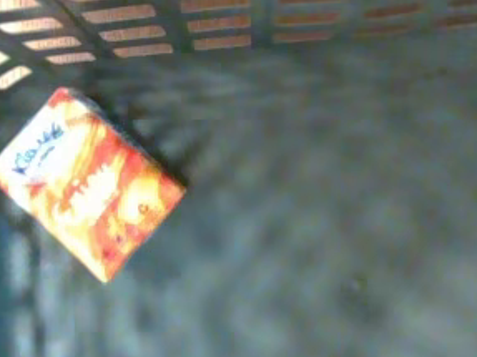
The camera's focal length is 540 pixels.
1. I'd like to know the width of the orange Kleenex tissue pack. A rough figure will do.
0.05 m.
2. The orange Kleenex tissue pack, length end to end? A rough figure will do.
0.07 m.
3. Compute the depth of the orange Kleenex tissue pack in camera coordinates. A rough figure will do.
0.24 m.
